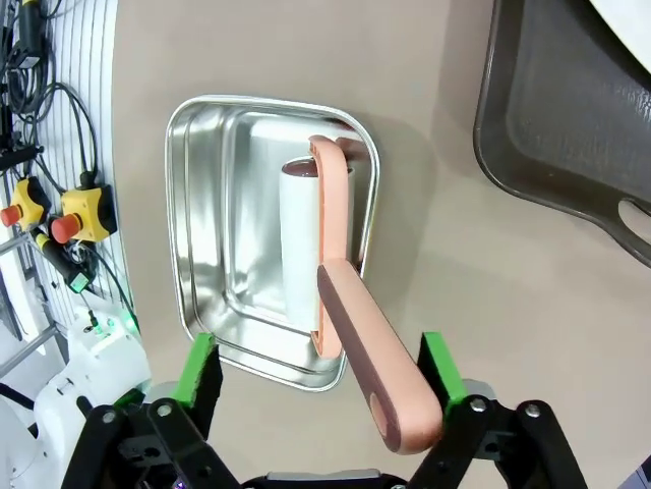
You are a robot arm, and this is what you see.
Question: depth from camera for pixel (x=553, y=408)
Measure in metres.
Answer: 0.249 metres

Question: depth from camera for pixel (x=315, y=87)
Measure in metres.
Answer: 0.216 metres

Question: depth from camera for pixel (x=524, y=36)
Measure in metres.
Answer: 0.161 metres

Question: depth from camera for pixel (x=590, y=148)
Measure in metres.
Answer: 0.173 metres

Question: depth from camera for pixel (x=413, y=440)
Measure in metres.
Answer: 0.100 metres

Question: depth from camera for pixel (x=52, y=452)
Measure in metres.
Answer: 0.412 metres

